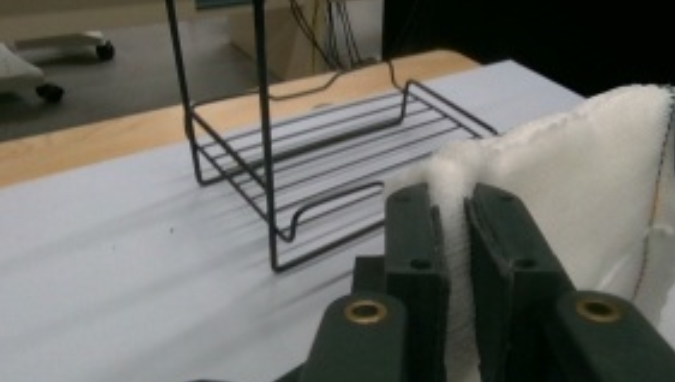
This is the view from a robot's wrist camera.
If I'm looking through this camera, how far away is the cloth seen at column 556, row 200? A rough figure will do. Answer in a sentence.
Relative to the camera, the cloth seen at column 556, row 200 sits at a depth of 126 mm.
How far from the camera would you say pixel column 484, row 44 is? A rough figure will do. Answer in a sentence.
The image puts pixel column 484, row 44 at a depth of 1559 mm.
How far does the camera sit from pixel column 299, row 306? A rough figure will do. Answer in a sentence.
The distance between the lens and pixel column 299, row 306 is 304 mm.
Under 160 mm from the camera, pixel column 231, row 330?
No.
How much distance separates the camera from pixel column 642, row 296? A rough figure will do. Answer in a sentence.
The camera sees pixel column 642, row 296 at a depth of 155 mm.
